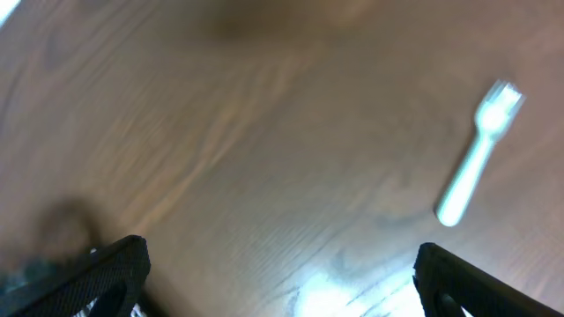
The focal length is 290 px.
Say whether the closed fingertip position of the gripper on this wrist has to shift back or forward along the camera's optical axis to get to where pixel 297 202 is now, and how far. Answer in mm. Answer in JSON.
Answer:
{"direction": "forward", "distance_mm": 248}

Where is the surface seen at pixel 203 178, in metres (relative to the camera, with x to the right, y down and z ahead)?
(-0.095, 0.026, 0.356)

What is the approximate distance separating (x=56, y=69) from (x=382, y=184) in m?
0.445

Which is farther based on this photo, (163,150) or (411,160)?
(163,150)

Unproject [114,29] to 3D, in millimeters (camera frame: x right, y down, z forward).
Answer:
(-214, -166, 367)

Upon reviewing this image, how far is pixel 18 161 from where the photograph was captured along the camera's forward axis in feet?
1.271

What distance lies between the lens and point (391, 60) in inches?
12.88

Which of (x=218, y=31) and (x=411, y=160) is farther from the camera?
(x=218, y=31)

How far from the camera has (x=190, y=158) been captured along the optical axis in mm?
358

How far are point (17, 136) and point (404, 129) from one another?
0.504 m

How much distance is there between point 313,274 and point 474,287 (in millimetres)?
295

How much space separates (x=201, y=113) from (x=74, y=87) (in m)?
0.180

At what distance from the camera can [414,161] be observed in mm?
326

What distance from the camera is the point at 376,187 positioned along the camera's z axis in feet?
1.087

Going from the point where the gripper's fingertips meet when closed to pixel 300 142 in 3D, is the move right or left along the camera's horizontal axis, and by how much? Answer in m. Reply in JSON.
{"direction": "right", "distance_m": 0.025}

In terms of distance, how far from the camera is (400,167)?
12.91 inches

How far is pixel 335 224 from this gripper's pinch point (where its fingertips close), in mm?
256

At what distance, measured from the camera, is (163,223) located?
36.4 cm

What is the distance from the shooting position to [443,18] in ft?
1.048

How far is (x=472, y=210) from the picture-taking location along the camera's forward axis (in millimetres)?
319

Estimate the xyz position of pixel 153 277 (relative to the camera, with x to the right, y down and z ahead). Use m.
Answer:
(-0.162, 0.156, 0.367)

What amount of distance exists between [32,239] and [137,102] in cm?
24.1

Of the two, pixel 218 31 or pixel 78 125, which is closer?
pixel 218 31

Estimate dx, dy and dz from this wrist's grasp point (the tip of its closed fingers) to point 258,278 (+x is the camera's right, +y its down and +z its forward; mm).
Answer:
(-25, 114, 255)

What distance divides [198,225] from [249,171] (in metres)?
0.095
